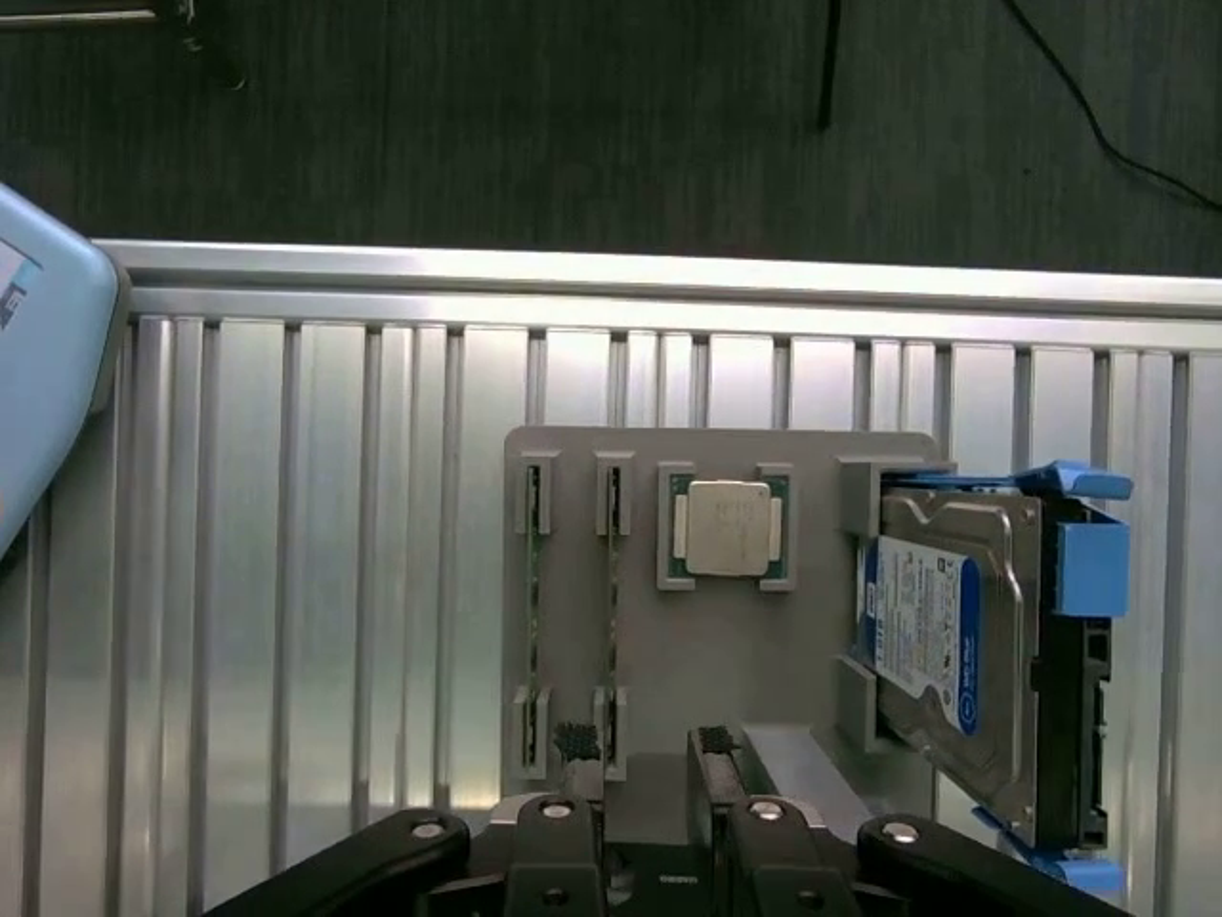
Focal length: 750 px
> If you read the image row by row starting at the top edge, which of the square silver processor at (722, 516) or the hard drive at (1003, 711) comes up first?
the square silver processor
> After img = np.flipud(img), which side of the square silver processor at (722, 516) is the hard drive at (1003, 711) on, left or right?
right
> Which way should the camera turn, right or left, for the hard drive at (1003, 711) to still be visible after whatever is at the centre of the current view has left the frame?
right
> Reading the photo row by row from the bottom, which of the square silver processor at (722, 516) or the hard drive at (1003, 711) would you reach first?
the hard drive
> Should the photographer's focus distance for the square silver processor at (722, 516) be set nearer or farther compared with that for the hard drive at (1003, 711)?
farther
